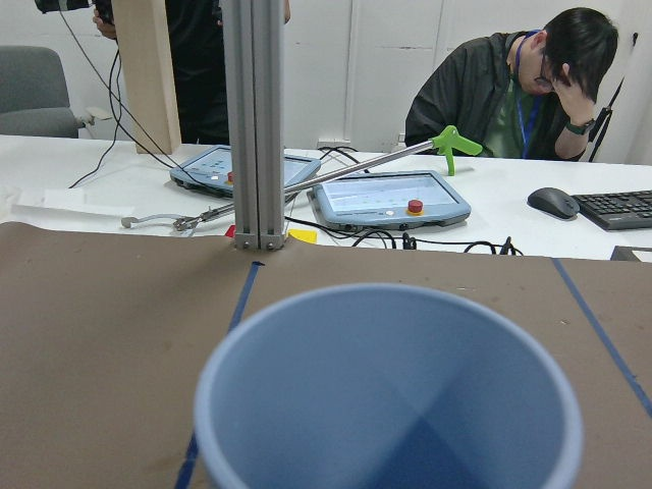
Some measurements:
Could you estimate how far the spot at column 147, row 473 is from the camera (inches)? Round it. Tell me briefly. Around 14 inches.
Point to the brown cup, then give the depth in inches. I can't spot any brown cup.
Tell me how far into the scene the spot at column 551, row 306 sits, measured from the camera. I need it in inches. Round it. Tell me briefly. 22 inches, roughly.
